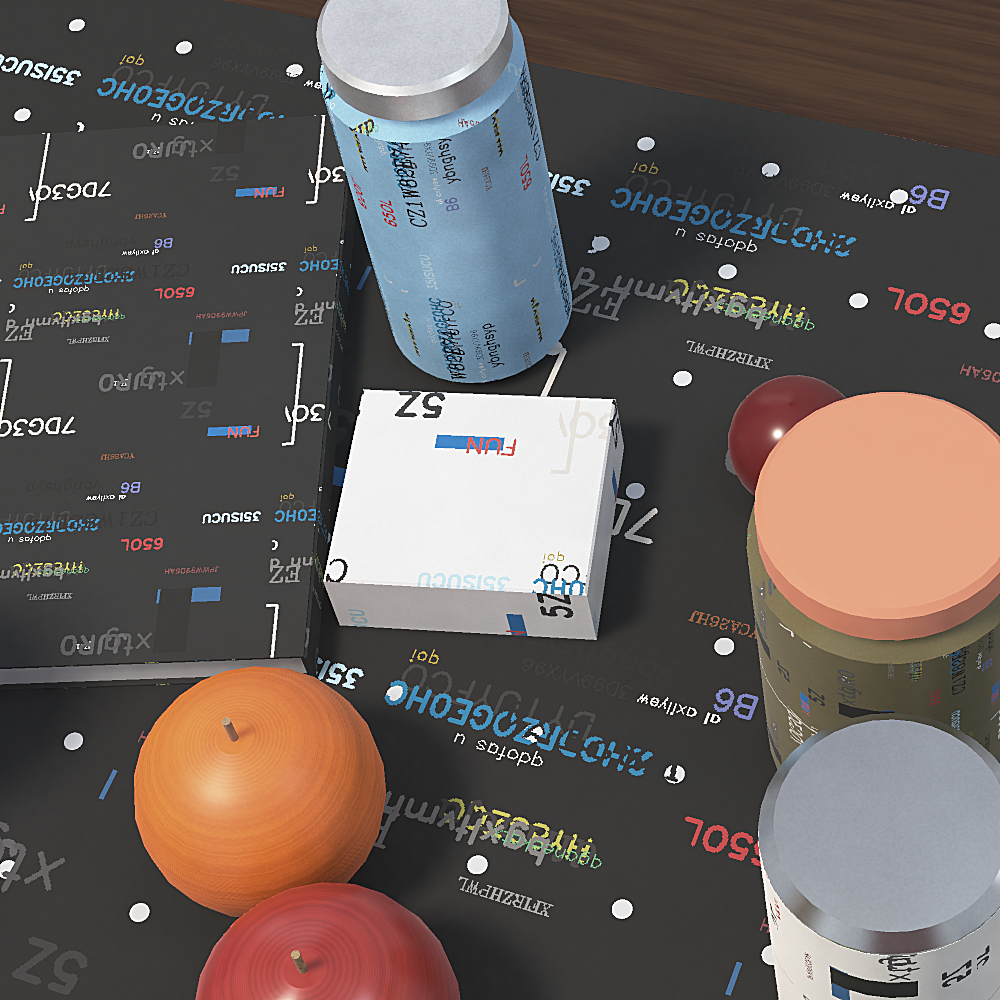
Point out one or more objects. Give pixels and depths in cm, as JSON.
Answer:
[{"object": "jar", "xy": [879, 569], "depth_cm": 67.3}]

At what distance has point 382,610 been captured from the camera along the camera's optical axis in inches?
32.66

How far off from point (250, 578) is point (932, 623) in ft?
0.838

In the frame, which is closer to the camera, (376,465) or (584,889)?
(584,889)

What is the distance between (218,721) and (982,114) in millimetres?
1246

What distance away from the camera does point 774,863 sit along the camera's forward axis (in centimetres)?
64.6

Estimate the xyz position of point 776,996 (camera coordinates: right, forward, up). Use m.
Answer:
(0.080, 0.754, -0.144)

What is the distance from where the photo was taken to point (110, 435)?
0.878 m

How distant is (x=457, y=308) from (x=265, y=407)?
78 millimetres

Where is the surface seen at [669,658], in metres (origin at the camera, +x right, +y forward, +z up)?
(0.053, 0.819, -0.050)

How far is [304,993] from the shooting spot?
70.0 centimetres

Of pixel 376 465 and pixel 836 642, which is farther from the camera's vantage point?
pixel 376 465

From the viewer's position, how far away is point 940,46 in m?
1.910

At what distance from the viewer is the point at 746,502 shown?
847 mm

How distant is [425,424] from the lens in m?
0.846

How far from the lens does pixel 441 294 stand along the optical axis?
33.09 inches

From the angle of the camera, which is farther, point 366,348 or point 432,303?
point 366,348

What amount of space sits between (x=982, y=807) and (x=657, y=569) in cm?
21.2
